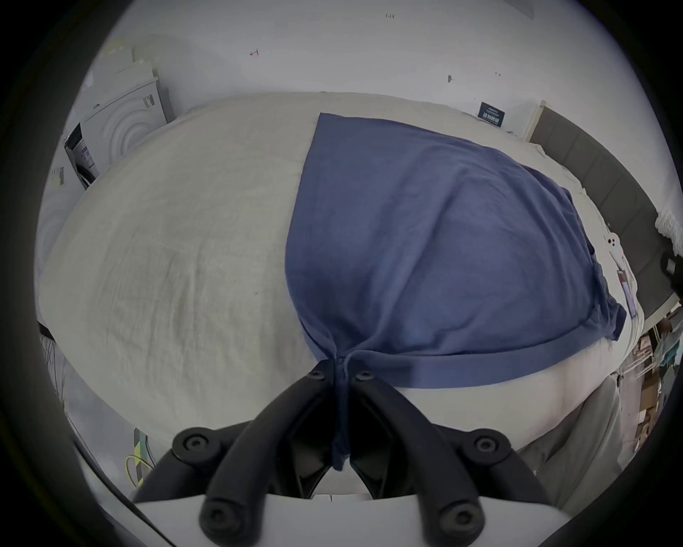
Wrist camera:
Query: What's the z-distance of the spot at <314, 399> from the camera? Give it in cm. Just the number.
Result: 7.2
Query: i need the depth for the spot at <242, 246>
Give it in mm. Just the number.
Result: 169
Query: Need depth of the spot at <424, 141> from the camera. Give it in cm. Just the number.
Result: 30.5
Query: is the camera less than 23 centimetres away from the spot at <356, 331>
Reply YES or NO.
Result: YES
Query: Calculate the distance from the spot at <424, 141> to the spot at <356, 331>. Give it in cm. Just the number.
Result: 36.5
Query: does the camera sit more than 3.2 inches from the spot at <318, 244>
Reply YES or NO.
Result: YES
